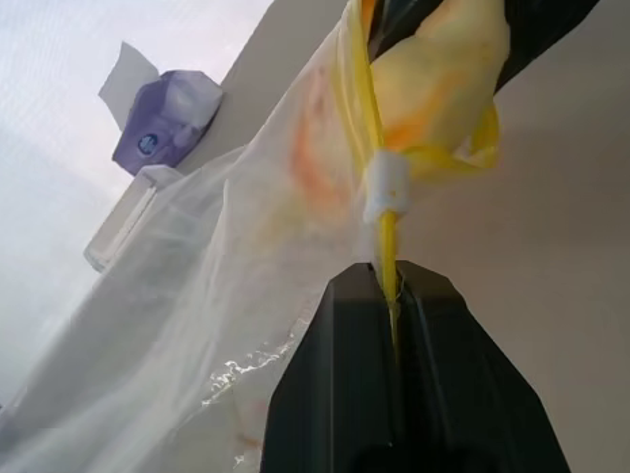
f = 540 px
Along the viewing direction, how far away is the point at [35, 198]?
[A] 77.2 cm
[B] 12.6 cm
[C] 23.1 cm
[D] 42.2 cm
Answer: [A]
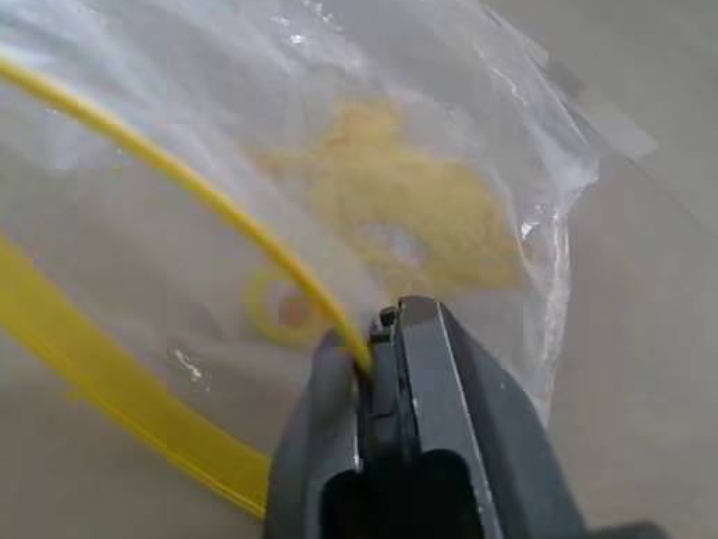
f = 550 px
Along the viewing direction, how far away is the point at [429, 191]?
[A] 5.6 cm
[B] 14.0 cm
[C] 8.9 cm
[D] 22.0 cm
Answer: [B]
